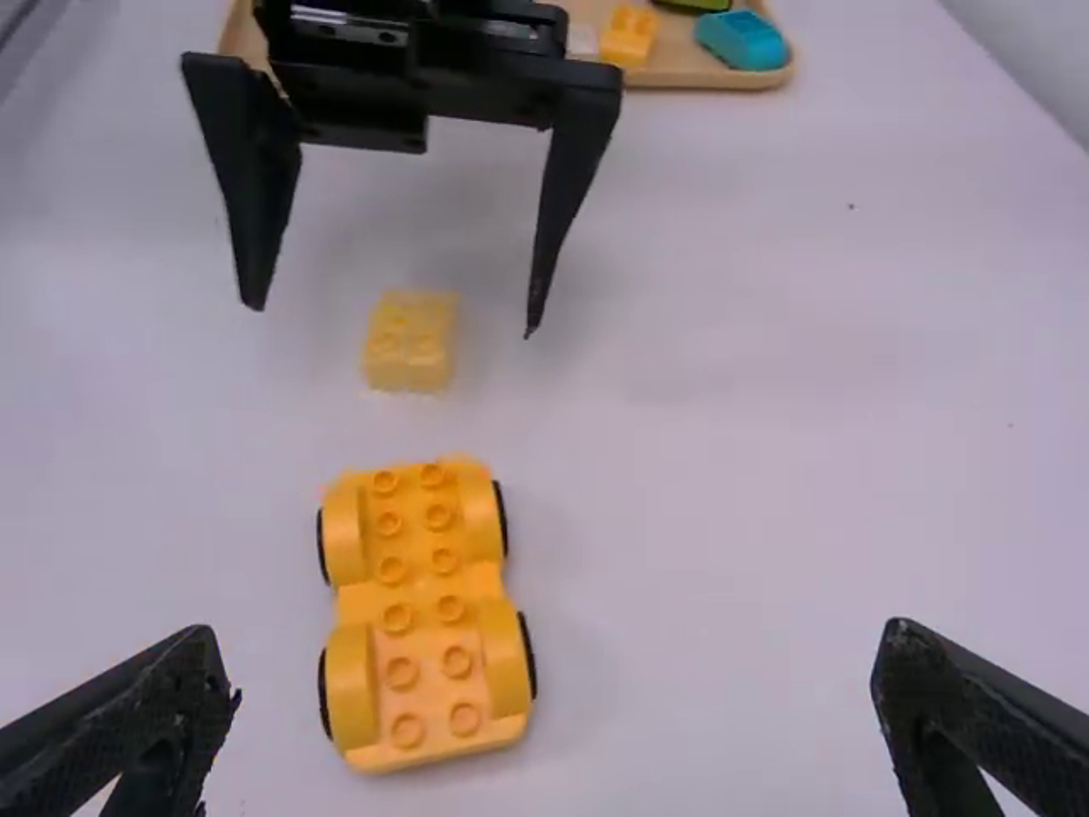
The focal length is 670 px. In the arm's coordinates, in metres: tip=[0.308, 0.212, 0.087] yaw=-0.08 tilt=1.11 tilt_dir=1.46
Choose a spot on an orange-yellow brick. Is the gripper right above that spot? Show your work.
Orange-yellow brick: at (628, 33)
Spot straight below the gripper: (523, 797)
Error right in the picture ≈ 0.058 m
Error up in the picture ≈ 0.437 m
Picture right, in the arm's axes = (cos(yaw), sin(yaw)) = (cos(-0.08), sin(-0.08)) = (0.997, -0.080)
Picture up, in the arm's axes = (-sin(yaw), cos(yaw)) = (0.080, 0.997)
Move = error right * picture right + error up * picture up = 0.058 * (0.997, -0.080) + 0.437 * (0.080, 0.997) = (0.093, 0.431) m
New position = tip + move = (0.308, 0.212) + (0.093, 0.431) = (0.401, 0.643) m
Distance to move = sqrt(0.093^2 + 0.431^2) = 0.441 m
Lined up (within 0.02 m)? 0.441 >= 0.02, so no
